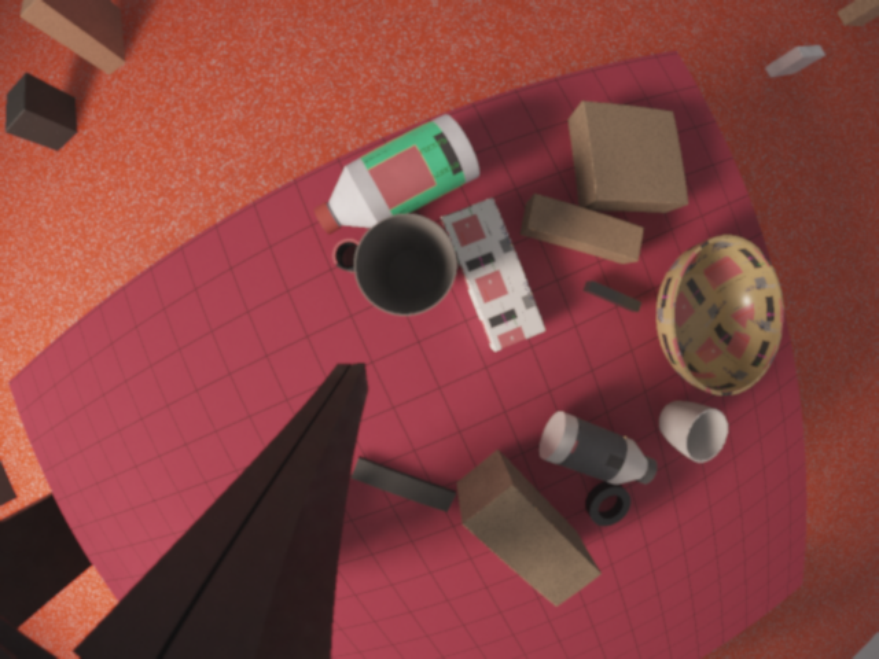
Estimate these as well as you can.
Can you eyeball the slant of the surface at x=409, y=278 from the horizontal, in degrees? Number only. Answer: 0
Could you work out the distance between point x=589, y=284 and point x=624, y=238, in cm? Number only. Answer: 6
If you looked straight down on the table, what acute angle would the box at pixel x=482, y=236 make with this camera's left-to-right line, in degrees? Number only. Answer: 68
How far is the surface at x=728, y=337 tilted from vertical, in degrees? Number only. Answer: 49
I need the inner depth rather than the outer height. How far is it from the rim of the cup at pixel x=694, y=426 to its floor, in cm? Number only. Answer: 7
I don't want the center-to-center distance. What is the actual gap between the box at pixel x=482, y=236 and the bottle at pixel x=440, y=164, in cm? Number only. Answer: 2
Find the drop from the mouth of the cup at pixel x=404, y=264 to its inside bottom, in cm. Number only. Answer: 11
